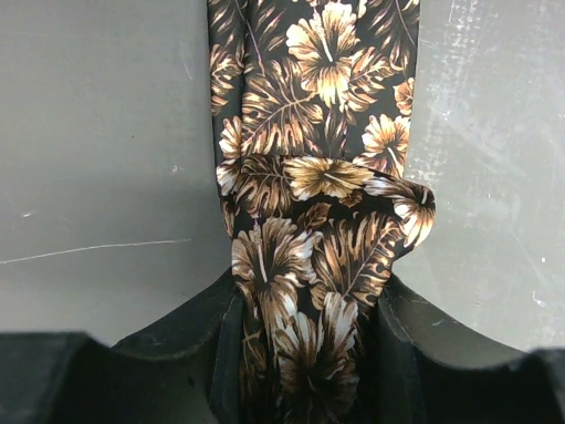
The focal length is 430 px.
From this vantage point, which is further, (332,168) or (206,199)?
(206,199)

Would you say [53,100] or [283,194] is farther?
[53,100]

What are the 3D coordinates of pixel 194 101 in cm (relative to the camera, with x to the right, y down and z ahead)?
(-2.9, -3.7, 14.4)

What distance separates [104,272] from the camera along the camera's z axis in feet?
0.515

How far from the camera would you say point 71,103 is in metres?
0.144

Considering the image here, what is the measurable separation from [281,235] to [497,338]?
0.109 metres

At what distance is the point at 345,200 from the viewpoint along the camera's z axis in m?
0.109

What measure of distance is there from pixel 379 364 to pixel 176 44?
11.3cm

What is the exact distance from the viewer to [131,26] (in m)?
0.139

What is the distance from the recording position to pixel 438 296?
159mm

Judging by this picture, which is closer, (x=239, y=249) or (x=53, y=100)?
(x=239, y=249)

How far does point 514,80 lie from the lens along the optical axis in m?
0.142

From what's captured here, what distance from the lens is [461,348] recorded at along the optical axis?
6.6cm

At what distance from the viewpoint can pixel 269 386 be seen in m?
0.104

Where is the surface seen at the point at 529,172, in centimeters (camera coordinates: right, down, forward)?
(8.8, -1.4, 14.9)

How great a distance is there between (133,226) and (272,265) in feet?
0.228

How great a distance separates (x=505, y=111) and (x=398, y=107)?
0.041 m

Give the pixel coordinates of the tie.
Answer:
(320, 104)
